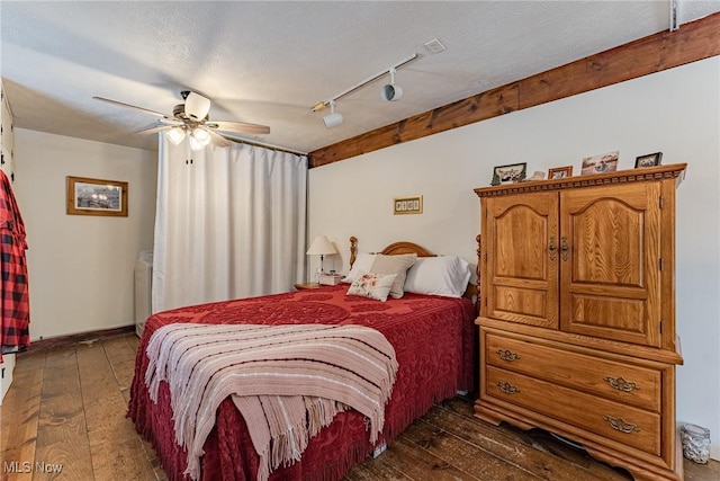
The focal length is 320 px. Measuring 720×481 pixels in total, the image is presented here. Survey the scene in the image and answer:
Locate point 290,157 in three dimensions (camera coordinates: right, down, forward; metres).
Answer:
(-0.98, -1.18, 4.54)

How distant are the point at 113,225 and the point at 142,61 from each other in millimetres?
2819

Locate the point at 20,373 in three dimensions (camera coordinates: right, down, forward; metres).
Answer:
(-3.10, 1.21, 2.94)

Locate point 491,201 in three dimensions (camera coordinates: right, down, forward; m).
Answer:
(0.93, -0.28, 2.27)

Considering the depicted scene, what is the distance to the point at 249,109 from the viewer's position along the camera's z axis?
3.03 meters

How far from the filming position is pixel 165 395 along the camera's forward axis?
165 cm

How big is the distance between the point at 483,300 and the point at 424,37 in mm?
1778

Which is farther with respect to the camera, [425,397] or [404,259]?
[404,259]

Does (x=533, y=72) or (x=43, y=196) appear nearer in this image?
(x=533, y=72)

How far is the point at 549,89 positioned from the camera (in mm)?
2441

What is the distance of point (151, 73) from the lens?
233cm

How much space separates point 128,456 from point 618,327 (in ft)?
9.25

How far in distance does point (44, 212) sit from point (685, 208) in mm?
5848

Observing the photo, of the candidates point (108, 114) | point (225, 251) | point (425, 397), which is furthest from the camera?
point (225, 251)

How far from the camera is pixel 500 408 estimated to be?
2.16 metres

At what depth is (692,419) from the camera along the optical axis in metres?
1.90

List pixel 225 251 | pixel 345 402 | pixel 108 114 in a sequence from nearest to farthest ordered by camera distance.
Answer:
1. pixel 345 402
2. pixel 108 114
3. pixel 225 251

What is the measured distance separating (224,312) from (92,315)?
3.07 metres

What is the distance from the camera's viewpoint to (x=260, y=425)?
4.13 feet

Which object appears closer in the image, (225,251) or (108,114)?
(108,114)

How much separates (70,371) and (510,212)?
408cm

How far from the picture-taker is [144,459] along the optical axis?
1807 millimetres

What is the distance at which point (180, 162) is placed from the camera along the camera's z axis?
3.65 m
